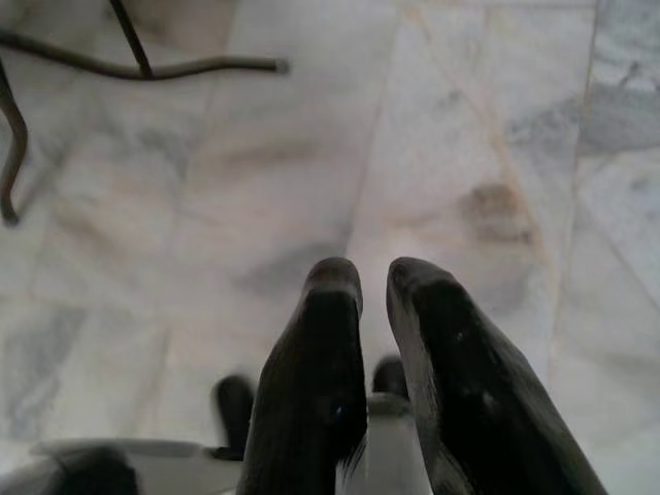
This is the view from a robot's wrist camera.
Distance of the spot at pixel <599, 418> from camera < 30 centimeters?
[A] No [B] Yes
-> [A] No
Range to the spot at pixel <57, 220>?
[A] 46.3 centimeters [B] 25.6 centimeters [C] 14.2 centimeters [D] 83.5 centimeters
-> [D] 83.5 centimeters
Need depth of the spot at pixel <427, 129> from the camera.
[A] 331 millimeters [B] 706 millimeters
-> [B] 706 millimeters
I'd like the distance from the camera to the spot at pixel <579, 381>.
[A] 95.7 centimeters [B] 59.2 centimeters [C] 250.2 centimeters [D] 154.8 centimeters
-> [B] 59.2 centimeters
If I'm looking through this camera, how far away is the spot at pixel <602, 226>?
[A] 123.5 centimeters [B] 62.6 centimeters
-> [B] 62.6 centimeters
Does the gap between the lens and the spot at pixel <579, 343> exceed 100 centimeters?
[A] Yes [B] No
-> [B] No
